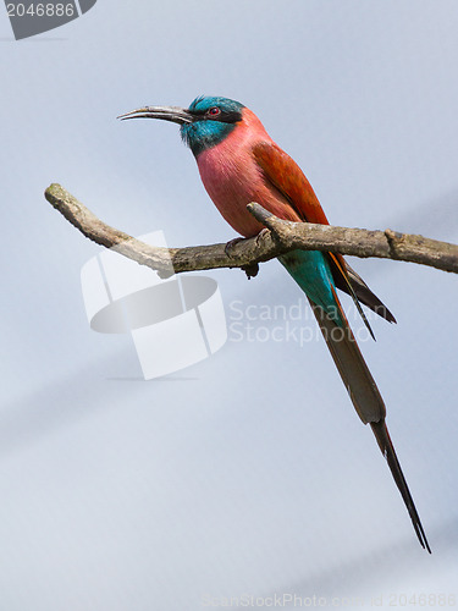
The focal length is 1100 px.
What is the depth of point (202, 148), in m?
0.712
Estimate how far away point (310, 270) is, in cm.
68.2
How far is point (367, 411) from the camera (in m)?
0.643
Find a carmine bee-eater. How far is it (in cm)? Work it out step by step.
Position in the image: (288, 199)
Endpoints: (204, 97), (428, 548)
Apparent size = sqrt((428 - 204)^2 + (548 - 97)^2) = 504 px
True size ≈ 32.0 cm
Distance = focal length * true size / apparent size = 1100 * 32.0 / 504 = 69.8 cm
